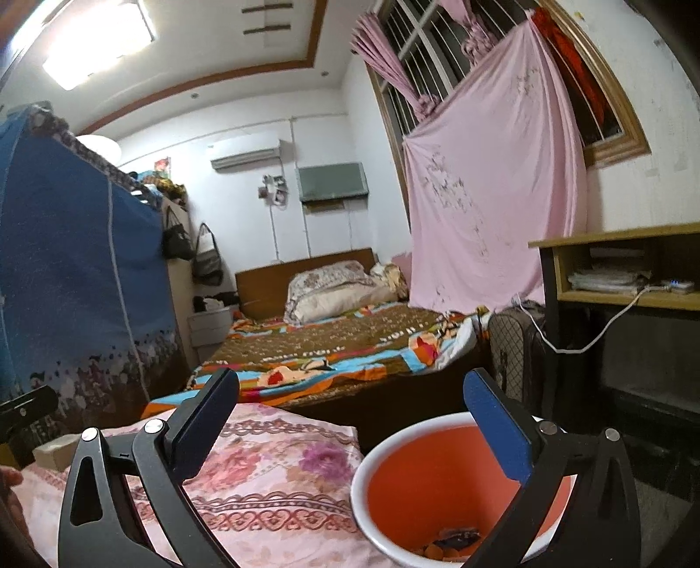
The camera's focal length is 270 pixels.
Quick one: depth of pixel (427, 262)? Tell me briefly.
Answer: The camera's distance to pixel (427, 262) comes out to 1.73 metres.
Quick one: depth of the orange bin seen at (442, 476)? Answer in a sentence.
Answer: The camera's distance to the orange bin seen at (442, 476) comes out to 0.32 metres.
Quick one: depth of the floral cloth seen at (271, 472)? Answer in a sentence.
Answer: The camera's distance to the floral cloth seen at (271, 472) comes out to 0.24 metres.
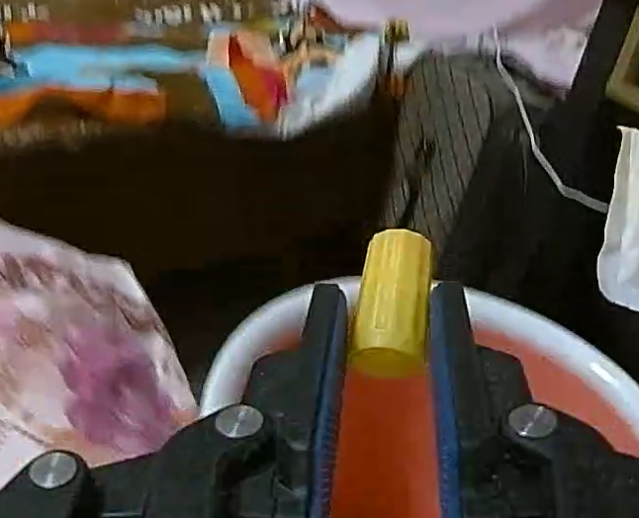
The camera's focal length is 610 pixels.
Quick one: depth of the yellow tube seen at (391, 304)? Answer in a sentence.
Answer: The camera's distance to the yellow tube seen at (391, 304) comes out to 0.12 metres.
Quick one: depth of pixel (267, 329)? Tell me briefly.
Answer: The camera's distance to pixel (267, 329) comes out to 0.33 metres.
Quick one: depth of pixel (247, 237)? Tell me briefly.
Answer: The camera's distance to pixel (247, 237) comes out to 0.83 metres.
